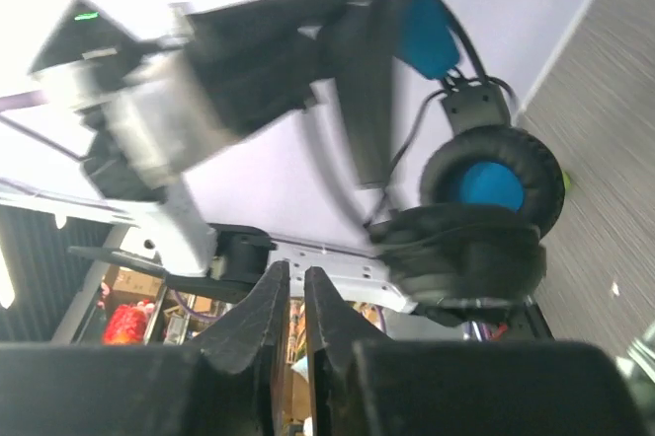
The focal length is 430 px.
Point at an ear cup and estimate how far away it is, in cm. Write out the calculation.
Location: (461, 252)
Opposite edges: (382, 260), (543, 248)
Size in the image = √((543 - 382)² + (260 - 248)²) = 161 px
Actual size ≈ 8.4 cm
Distance = focal length × actual size / size in the image = 430 × 8.4 / 161 = 22.4 cm
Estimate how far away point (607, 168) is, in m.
0.48
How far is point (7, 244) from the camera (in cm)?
301.9
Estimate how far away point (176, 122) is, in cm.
20.5
